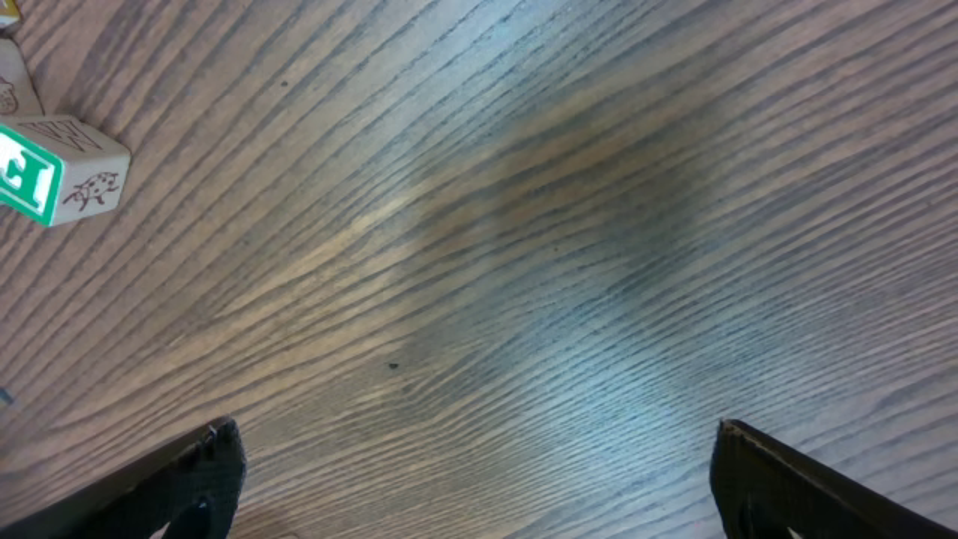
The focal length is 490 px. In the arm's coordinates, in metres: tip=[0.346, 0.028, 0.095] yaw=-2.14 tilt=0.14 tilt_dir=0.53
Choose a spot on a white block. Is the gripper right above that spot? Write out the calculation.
White block: at (65, 163)
Spot straight below the gripper: (509, 263)
Gap right in the image ≈ -0.159 m
Gap up in the image ≈ 0.039 m
Image right, in the arm's axes = (cos(yaw), sin(yaw)) = (cos(-2.14), sin(-2.14)) = (-0.539, -0.842)
Image up, in the arm's axes = (-sin(yaw), cos(yaw)) = (0.842, -0.539)
Move = gap right × image right + gap up × image up = -0.159 × (-0.539, -0.842) + 0.039 × (0.842, -0.539) = (0.119, 0.113) m
Goal = tip + move = (0.346, 0.028) + (0.119, 0.113) = (0.465, 0.141) m
Length of the move = √(0.119² + 0.113²) = 0.164 m
Lined up (within 0.02 m)? 0.164 ≥ 0.02, so no
